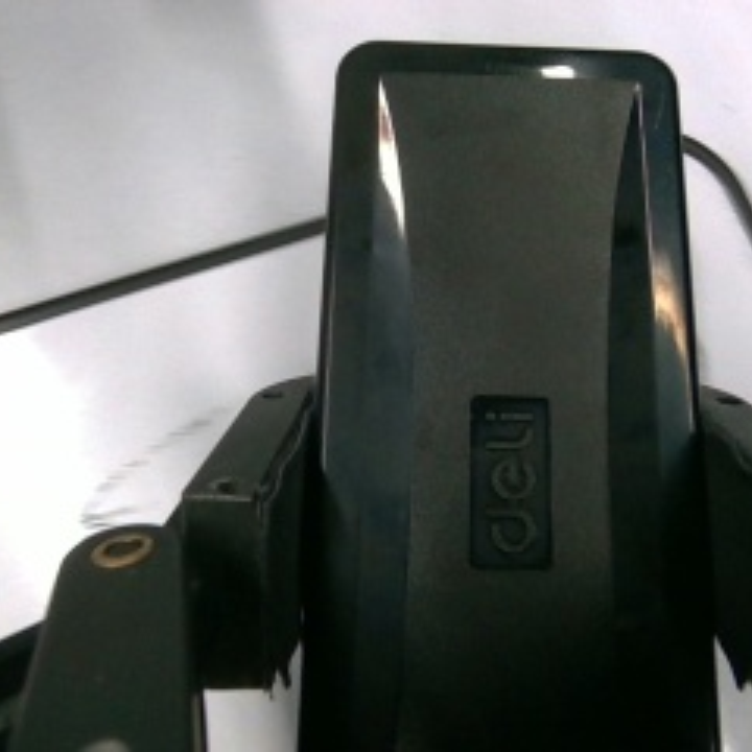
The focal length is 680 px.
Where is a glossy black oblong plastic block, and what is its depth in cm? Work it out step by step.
Location: (509, 634)
Opposite edges: (321, 396), (694, 396)
Size in pixels = 694 − 321 = 373 px
Actual size ≈ 4.3 cm
Depth = focal length × actual size ÷ size in pixels = 680 × 4.3 ÷ 373 = 7.8 cm
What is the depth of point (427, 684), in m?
0.071
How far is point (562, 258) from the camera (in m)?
0.081
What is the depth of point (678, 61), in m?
0.144
